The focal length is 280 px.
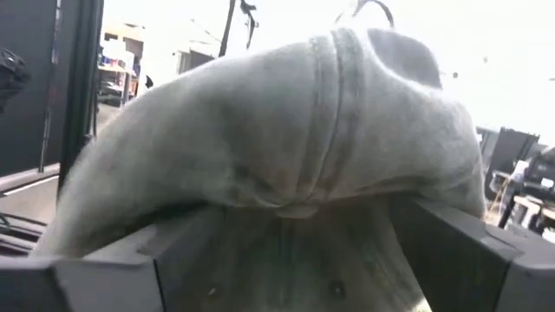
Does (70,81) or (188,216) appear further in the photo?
(70,81)

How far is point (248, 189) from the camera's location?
8.1 cm

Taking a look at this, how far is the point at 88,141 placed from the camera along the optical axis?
1.777 ft

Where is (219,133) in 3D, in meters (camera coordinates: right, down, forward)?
(-0.015, -0.006, 0.076)

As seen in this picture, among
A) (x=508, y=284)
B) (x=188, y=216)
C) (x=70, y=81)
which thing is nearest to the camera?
(x=508, y=284)

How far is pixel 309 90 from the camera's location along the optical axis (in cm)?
7.2

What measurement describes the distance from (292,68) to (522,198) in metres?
3.979

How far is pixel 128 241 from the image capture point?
6.3 cm

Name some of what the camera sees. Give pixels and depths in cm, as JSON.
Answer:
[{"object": "crown", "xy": [286, 156], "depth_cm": 7.6}]

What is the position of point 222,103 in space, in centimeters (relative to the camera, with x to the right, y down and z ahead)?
(-1.4, -1.3, 7.4)

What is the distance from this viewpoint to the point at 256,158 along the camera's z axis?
0.254 ft

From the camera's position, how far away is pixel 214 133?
76mm

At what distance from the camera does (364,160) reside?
3.01 inches

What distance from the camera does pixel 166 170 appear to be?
7.6cm

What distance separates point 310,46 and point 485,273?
0.222 feet

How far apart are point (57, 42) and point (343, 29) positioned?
3.382 metres

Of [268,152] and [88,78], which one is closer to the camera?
[268,152]

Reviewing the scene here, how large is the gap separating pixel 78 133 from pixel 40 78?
106.39 inches
